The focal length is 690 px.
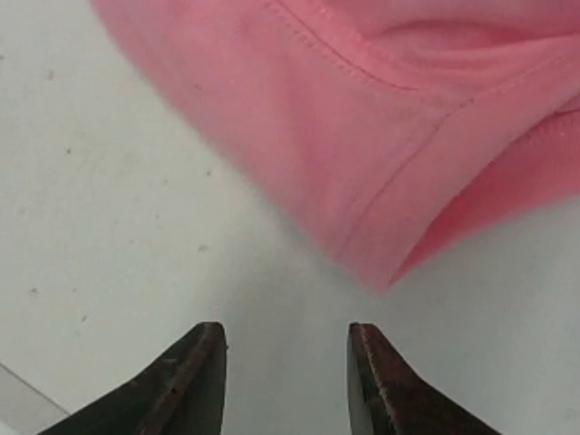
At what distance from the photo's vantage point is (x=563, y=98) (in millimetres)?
145

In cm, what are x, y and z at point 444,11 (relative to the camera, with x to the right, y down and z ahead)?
(3.4, -4.5, 15.5)

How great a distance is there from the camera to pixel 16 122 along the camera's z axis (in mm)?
200

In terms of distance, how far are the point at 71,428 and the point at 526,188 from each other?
12.1 cm

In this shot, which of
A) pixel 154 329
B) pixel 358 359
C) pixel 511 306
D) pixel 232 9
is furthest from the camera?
pixel 154 329

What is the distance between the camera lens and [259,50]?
0.528 feet

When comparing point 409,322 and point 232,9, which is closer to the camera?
point 232,9

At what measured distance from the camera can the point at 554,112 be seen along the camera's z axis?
0.521ft

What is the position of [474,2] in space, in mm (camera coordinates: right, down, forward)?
(40, -47, 152)

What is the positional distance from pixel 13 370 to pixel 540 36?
7.06 inches

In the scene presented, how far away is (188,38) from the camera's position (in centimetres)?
16.1

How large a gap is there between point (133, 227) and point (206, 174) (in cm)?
2.7

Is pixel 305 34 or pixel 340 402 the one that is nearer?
pixel 305 34

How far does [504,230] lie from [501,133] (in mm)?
33

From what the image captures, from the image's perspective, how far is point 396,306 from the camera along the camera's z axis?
18.6 centimetres

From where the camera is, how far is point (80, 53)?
7.57 inches

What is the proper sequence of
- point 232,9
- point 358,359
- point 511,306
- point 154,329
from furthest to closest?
point 154,329, point 511,306, point 232,9, point 358,359

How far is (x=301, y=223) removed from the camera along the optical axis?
0.176 meters

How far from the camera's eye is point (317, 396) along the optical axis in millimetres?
196

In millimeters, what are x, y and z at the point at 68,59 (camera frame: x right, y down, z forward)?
(-61, -43, 193)

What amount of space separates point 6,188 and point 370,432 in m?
0.156

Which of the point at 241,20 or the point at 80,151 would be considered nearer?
the point at 241,20

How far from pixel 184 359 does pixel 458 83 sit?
0.295 feet
